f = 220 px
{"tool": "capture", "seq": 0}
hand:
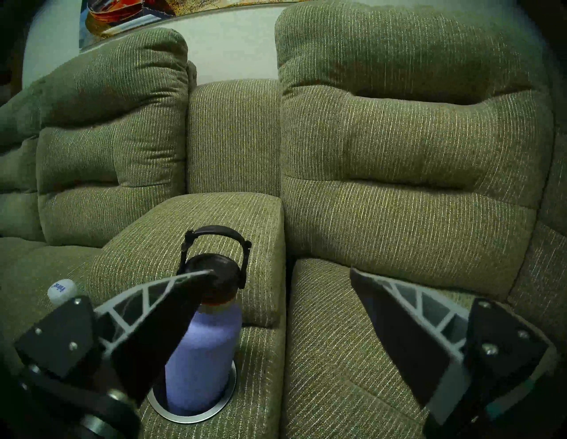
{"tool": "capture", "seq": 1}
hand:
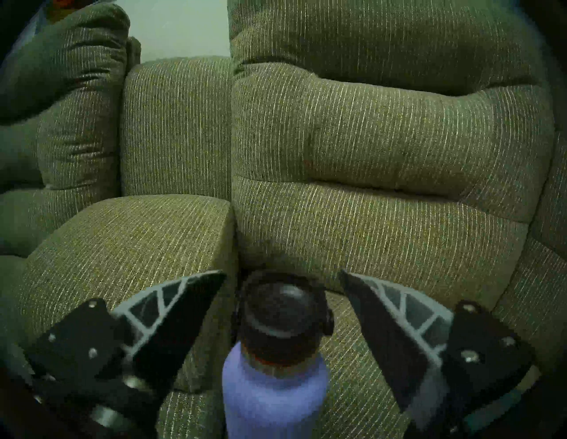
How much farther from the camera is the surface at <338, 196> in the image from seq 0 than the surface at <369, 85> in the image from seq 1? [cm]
15.3 centimetres.
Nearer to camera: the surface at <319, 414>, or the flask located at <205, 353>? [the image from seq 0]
The flask located at <205, 353>.
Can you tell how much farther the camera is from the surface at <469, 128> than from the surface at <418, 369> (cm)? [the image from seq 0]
Roughly 29.4 centimetres.
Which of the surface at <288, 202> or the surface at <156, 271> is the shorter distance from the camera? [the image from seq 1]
The surface at <156, 271>.
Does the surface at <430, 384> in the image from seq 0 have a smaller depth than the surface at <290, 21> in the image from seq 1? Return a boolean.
True
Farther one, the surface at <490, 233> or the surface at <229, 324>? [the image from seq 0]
The surface at <490, 233>.
